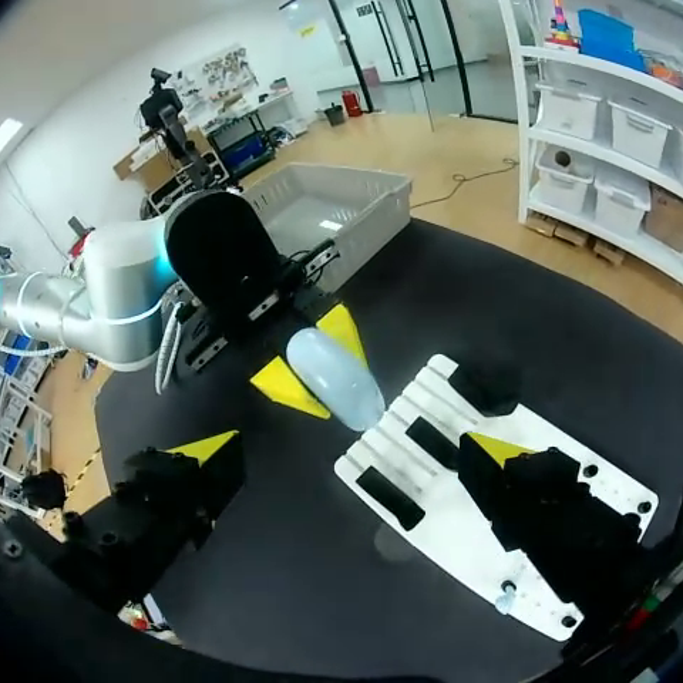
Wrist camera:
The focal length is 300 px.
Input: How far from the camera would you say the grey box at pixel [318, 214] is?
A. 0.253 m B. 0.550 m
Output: B.
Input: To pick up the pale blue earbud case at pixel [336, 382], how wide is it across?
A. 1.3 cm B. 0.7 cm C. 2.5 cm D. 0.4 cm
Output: C.
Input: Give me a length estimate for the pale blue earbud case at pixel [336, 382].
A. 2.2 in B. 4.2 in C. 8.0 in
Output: A.
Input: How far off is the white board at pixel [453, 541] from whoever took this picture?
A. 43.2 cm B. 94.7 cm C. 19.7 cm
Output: C.
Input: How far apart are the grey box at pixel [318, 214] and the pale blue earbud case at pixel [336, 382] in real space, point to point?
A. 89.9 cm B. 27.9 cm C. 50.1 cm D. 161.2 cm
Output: C.
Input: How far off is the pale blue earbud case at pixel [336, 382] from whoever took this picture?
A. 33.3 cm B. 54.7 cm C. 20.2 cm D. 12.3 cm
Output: D.
